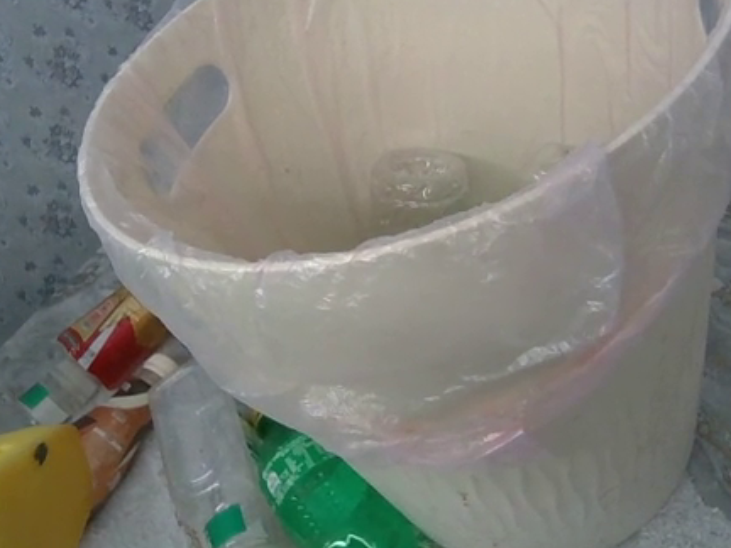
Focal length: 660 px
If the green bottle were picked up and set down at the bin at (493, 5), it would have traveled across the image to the right.
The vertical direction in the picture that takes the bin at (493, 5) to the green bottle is down.
